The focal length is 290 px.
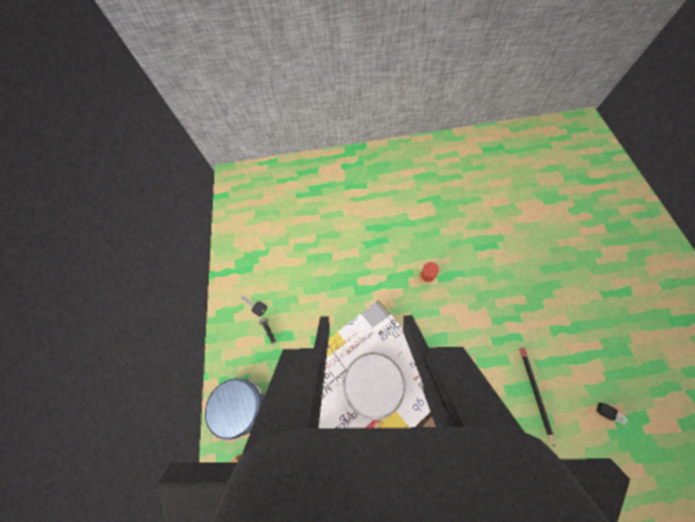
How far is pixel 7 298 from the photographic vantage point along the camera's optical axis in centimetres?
128.1

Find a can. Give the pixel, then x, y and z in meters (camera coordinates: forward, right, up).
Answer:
(373, 386), at (0.392, 0.036, -0.169)

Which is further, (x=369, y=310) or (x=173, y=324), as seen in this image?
(x=173, y=324)

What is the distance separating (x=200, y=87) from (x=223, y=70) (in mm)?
57

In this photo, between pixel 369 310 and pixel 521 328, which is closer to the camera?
pixel 369 310

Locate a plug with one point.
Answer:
(611,413)

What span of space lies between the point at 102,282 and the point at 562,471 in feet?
5.47

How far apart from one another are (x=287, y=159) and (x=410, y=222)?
1.066 ft

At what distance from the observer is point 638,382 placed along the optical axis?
457 millimetres

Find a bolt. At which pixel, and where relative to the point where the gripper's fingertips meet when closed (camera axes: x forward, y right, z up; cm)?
(268, 329), offset (35.3, -15.0, -8.6)

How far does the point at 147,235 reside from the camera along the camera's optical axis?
1.37 metres

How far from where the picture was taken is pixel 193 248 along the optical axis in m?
1.33

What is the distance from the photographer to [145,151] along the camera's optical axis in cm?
158.8

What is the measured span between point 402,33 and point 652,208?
1.930ft

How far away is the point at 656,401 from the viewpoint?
445mm

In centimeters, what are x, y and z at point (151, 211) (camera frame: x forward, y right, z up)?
(142.5, -96.1, 24.3)

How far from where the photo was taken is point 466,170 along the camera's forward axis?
639 millimetres

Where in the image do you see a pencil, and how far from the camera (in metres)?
[536, 396], 0.450 metres

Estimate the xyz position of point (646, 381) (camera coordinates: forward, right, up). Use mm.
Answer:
(457, 470, -189)

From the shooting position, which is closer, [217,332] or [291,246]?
[217,332]

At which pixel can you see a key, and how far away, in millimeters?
(255, 306), 540 millimeters

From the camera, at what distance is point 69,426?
1.06 m

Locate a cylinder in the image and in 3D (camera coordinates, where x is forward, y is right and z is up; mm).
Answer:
[429, 272], at (518, 146, -21)
